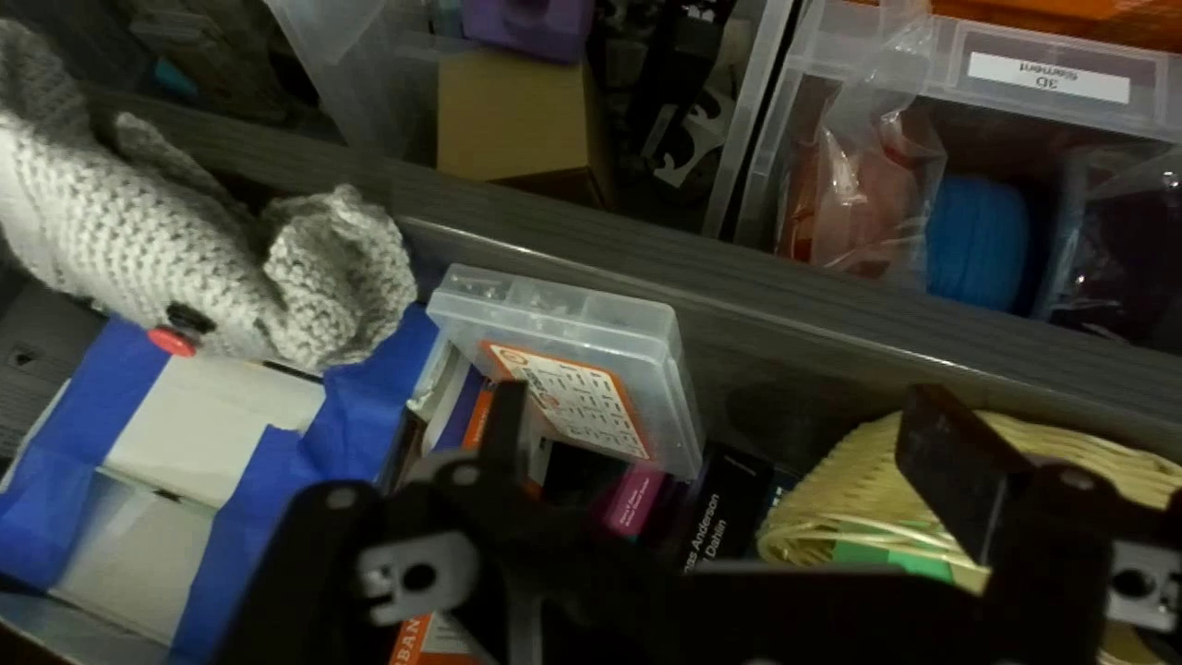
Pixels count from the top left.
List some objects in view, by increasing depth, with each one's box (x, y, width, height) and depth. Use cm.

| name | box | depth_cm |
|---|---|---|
| wicker basket | [758, 412, 424, 253] | 22.2 |
| gray crocheted toy | [0, 21, 416, 349] | 23.4 |
| clear plastic bin | [428, 264, 276, 214] | 26.2 |
| clear plastic bin | [735, 0, 447, 246] | 35.6 |
| pink book | [602, 466, 63, 73] | 38.3 |
| brown cardboard box | [438, 50, 176, 159] | 43.2 |
| clear plastic bin | [267, 0, 205, 165] | 47.0 |
| clear plastic bin | [0, 0, 154, 90] | 55.7 |

